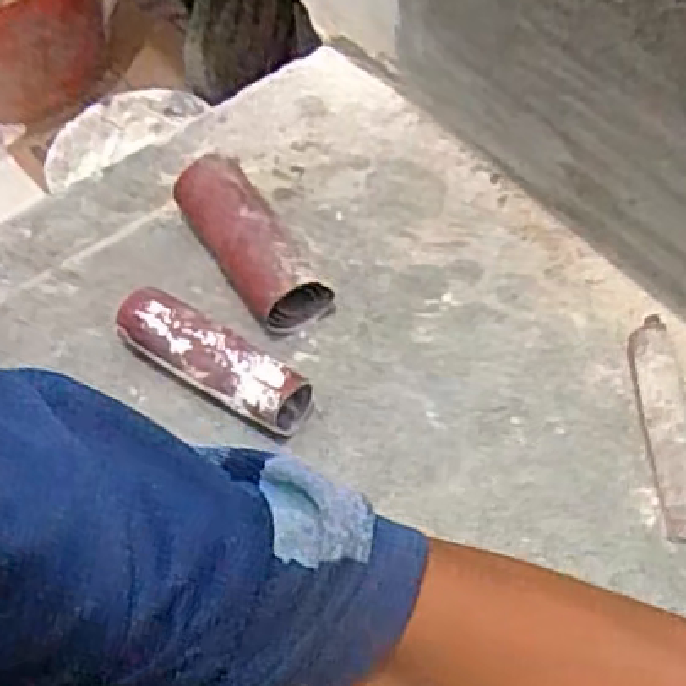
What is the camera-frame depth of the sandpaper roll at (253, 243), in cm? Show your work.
Edges: (191, 163), (307, 323)
Physical span across the line of sight ≈ 9.5 cm
Span in pixels = √((307 − 191)² + (323 − 163)²) = 198 px
Focal length ≈ 990 px
Distance = focal length × physical span ÷ span in pixels = 990 × 9.5 ÷ 198 = 47.5 cm
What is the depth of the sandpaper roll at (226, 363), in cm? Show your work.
Edges: (122, 303), (306, 418)
Physical span across the line of sight ≈ 9.6 cm
Span in pixels = √((306 − 122)² + (418 − 303)²) = 217 px
Distance = focal length × physical span ÷ span in pixels = 990 × 9.6 ÷ 217 = 43.8 cm
